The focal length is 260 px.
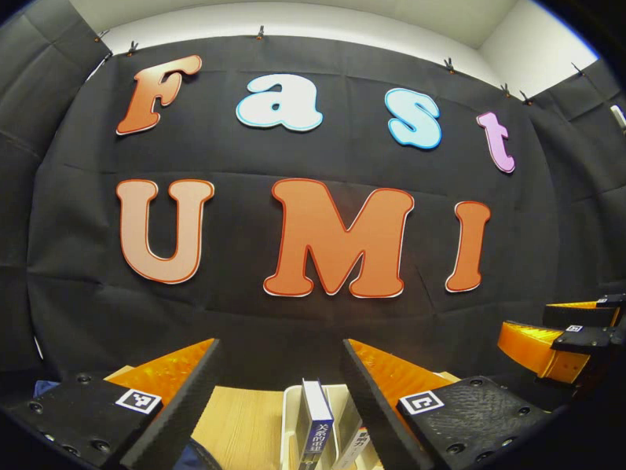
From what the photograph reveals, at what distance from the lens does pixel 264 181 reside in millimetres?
590

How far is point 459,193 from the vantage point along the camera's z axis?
66.1 centimetres

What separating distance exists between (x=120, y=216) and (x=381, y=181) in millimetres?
731

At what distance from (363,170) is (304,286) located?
0.365m

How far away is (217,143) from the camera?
578mm

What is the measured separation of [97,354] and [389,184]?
1109mm

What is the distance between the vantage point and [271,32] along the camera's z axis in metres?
0.594

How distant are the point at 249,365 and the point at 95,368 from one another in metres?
0.568

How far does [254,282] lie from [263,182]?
0.916 feet

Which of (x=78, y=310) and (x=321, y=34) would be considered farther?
(x=321, y=34)

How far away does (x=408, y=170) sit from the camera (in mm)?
639

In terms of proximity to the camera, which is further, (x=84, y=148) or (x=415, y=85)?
(x=415, y=85)

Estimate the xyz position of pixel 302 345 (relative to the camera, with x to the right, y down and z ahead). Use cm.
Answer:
(-2.1, 33.8, 61.9)

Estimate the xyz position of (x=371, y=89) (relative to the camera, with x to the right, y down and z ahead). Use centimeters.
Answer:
(19.3, -49.2, 63.3)

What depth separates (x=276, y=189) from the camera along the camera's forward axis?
58.6cm

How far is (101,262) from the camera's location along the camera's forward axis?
550mm

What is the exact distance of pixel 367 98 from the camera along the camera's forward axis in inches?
24.89

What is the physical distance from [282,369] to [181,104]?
0.916m

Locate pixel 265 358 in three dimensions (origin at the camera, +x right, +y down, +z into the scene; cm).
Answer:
(-12.1, 39.3, 61.3)

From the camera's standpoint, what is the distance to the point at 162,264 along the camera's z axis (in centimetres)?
57.4
